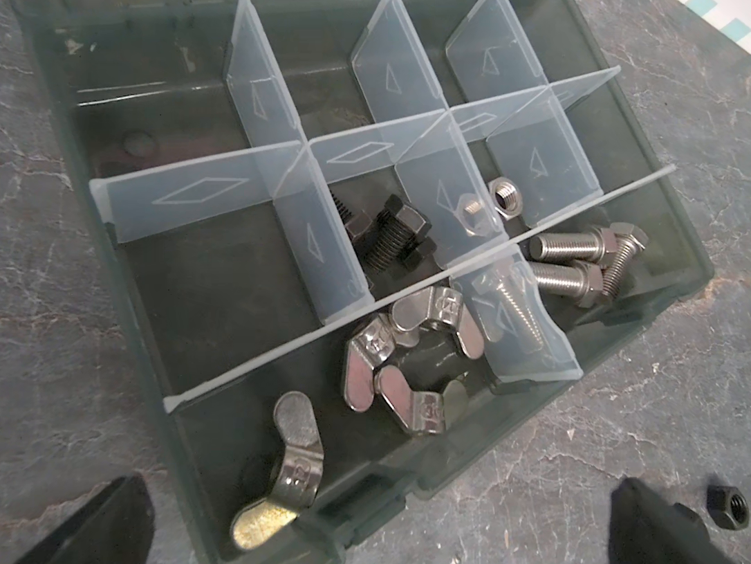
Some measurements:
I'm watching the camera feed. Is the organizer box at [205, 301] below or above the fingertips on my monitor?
Above.

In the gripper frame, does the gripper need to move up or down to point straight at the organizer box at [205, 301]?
Down.

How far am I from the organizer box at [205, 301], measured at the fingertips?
12.8 centimeters.

